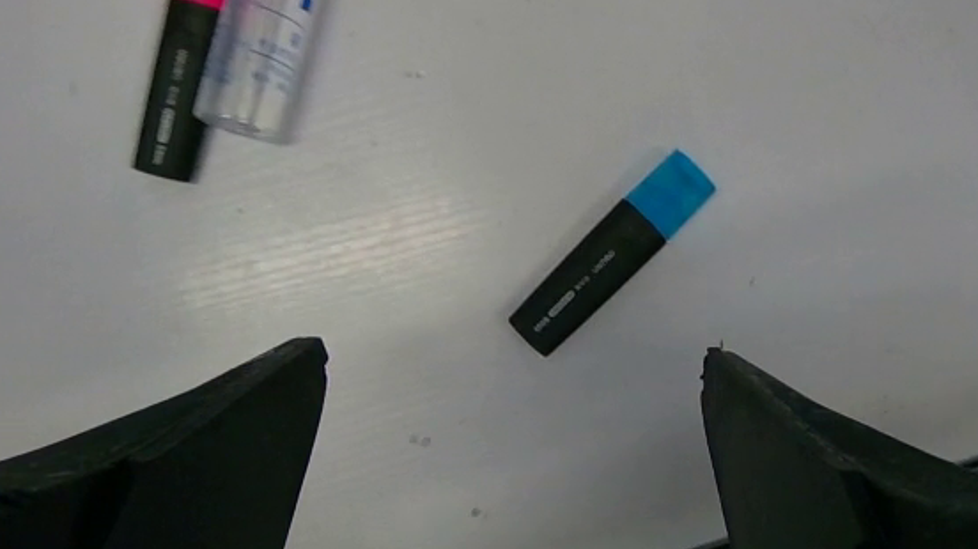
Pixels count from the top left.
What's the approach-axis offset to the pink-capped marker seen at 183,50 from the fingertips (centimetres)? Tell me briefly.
16.7 cm.
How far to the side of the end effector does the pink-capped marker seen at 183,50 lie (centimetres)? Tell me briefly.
Should be 13.9 cm to the left.
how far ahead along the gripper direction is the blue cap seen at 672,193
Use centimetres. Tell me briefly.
Estimated 13.8 cm.
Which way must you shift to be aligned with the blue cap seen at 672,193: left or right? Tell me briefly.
Looks like right.
